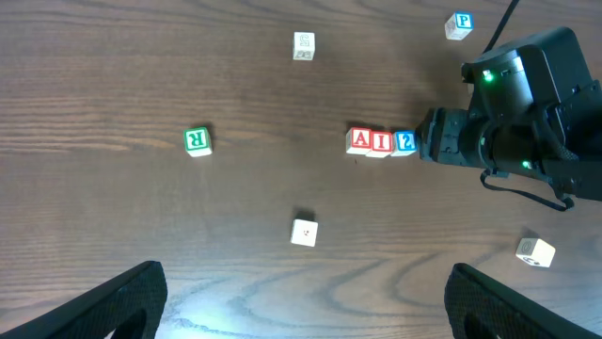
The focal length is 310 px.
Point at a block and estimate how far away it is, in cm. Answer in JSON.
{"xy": [536, 250], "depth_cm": 43.1}
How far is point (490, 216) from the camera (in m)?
0.466
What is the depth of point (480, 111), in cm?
28.8
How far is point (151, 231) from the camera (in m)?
0.402
